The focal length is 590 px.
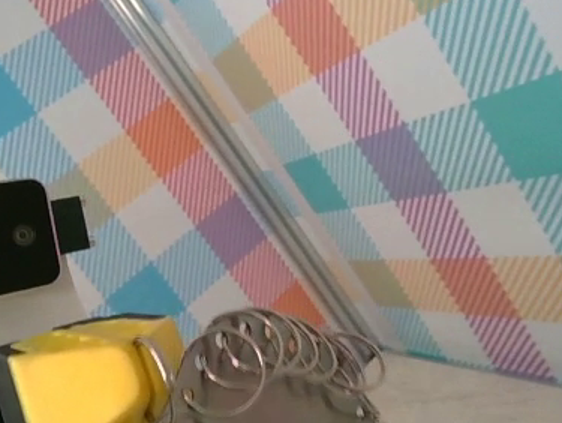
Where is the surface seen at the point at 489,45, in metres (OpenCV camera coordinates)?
(0.168, -0.134, 0.510)

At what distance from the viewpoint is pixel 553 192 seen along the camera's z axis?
553 mm

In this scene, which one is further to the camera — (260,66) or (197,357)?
(260,66)

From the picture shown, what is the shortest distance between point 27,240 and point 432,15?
0.427 m

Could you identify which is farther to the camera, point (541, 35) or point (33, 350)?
point (541, 35)

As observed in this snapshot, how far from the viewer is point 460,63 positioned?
54.0 centimetres

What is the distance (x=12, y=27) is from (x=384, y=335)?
718 mm

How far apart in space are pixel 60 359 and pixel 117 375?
1.7cm

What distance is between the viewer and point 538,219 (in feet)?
1.910

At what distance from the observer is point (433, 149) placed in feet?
2.055

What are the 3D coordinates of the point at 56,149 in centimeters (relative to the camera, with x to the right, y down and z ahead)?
(-31.3, -8.7, 80.0)

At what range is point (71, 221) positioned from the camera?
22.8 cm

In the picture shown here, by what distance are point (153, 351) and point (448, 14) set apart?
45.8cm

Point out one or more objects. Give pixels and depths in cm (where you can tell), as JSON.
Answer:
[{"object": "metal corner post", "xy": [195, 92], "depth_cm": 88.6}, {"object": "keyring", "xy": [260, 356]}]

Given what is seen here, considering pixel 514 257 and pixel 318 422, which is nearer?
pixel 318 422

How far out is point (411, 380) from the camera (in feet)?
2.759

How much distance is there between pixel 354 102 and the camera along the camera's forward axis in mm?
670

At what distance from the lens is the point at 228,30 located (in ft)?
2.476
